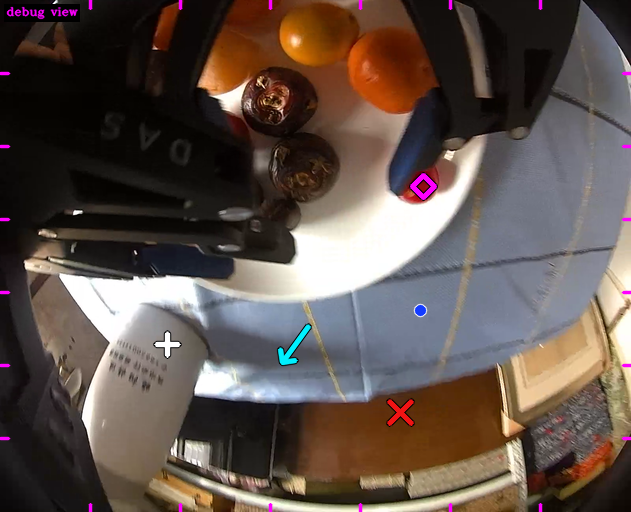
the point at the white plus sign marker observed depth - 243 mm
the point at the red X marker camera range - 721 mm
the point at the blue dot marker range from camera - 225 mm
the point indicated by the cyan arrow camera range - 300 mm
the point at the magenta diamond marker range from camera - 118 mm
